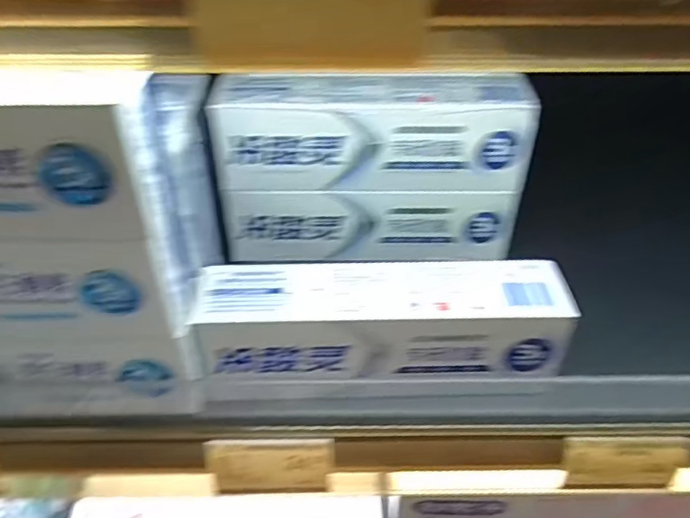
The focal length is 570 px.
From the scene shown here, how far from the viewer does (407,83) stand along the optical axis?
0.356 meters

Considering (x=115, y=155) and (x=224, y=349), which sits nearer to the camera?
(x=115, y=155)

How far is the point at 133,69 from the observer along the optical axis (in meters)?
0.212

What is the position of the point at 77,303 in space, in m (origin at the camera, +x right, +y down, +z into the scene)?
(-0.119, 0.020, 0.254)

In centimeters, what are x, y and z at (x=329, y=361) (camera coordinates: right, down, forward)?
(-0.8, 5.4, 30.0)

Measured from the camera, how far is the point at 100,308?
0.256 m

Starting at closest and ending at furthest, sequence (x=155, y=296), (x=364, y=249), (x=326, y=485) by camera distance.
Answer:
1. (x=155, y=296)
2. (x=326, y=485)
3. (x=364, y=249)

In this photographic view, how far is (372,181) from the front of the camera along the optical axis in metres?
0.364

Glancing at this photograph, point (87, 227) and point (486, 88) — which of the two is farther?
point (486, 88)

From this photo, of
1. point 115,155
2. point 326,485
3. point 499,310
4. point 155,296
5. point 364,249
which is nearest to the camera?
point 115,155

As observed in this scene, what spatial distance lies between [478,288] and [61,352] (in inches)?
8.31

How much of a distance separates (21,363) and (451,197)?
262 mm

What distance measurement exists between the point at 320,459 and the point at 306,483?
1.7 centimetres

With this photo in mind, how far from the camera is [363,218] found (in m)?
0.382

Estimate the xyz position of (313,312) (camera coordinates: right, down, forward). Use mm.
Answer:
(-15, 26, 281)

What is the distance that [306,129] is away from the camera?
34.3 cm

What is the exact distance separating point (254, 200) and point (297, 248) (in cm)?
4.7

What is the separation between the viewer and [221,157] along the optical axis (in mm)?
353

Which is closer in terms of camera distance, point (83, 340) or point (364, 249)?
point (83, 340)

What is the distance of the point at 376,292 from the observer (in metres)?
0.292

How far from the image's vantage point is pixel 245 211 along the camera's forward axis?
1.244 feet

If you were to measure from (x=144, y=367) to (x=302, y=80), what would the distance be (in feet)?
0.632

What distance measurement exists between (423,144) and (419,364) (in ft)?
0.438
